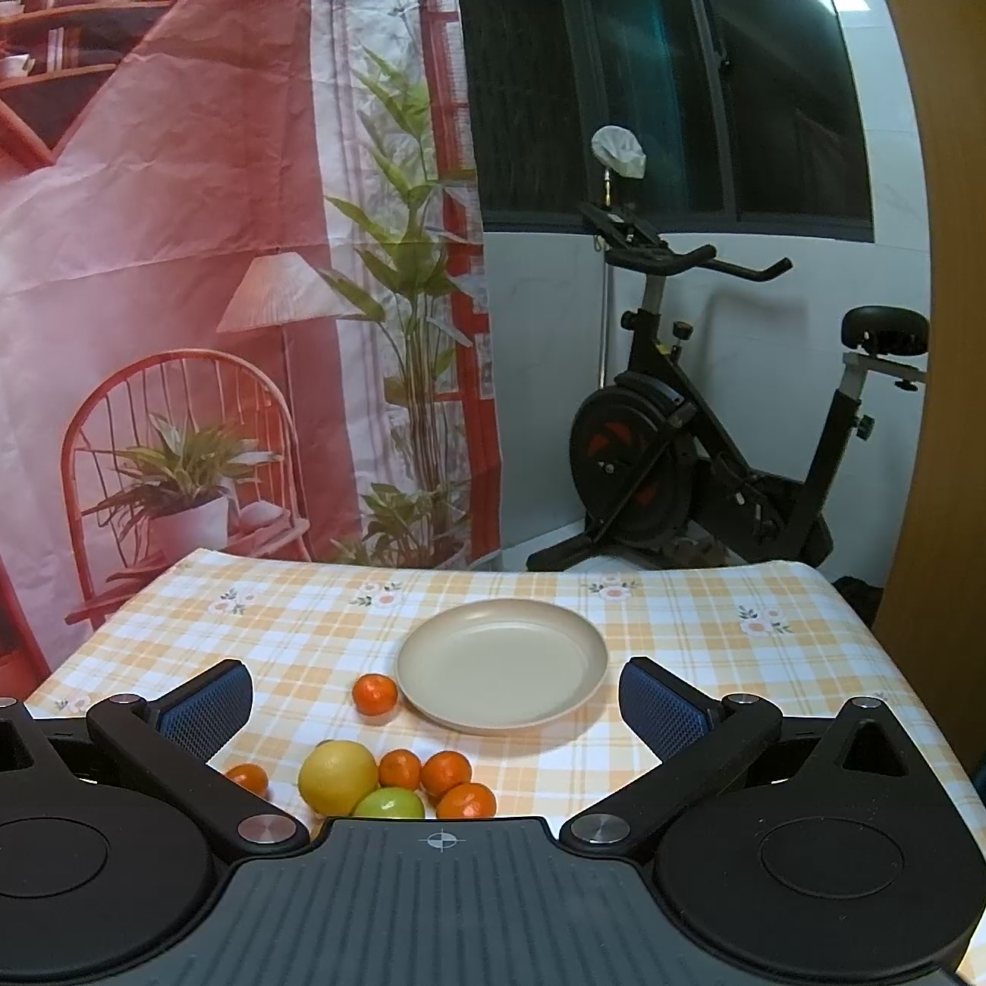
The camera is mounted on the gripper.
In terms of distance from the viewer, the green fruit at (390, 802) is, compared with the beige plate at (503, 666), closer.
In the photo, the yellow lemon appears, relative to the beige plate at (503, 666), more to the left.
